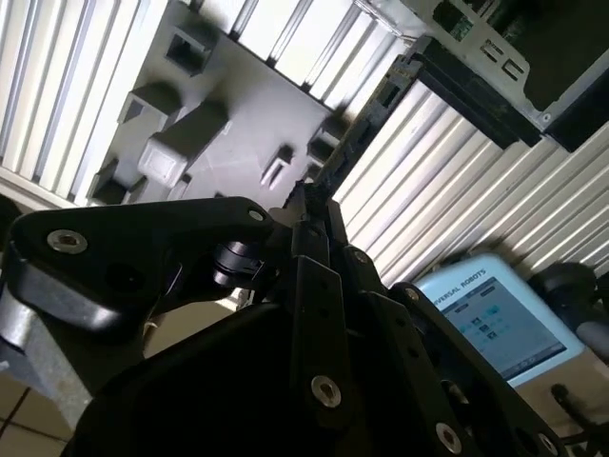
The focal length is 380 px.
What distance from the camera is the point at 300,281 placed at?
0.088m

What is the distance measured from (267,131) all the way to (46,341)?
33.1cm

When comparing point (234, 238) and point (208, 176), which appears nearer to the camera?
point (234, 238)

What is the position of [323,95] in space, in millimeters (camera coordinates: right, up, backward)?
(19, 127, -361)

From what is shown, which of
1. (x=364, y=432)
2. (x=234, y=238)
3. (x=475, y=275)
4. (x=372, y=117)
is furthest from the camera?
(x=475, y=275)

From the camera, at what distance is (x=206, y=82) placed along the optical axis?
1.161ft

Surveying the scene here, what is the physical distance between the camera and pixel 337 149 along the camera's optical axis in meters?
0.160

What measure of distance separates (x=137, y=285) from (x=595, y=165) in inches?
18.04

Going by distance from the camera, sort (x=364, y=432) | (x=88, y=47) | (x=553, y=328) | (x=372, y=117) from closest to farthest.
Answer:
(x=364, y=432), (x=372, y=117), (x=88, y=47), (x=553, y=328)

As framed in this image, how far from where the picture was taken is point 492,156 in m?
0.383

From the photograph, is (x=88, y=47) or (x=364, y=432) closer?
(x=364, y=432)

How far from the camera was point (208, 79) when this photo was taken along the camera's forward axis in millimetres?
353

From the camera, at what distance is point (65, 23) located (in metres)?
0.338

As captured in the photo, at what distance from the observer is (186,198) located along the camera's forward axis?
0.413 metres

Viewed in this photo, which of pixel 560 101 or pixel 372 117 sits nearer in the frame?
pixel 372 117

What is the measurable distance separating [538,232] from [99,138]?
0.491 m

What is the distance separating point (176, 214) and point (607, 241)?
50.6 cm

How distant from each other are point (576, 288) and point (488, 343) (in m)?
0.120

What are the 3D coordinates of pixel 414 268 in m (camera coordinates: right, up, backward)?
(0.134, -0.049, -0.454)

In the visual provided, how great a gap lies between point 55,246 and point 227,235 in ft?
0.130

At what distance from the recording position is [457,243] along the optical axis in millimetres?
435

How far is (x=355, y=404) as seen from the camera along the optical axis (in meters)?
0.064

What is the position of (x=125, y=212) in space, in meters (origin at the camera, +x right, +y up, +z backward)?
(-0.040, 0.003, -0.085)
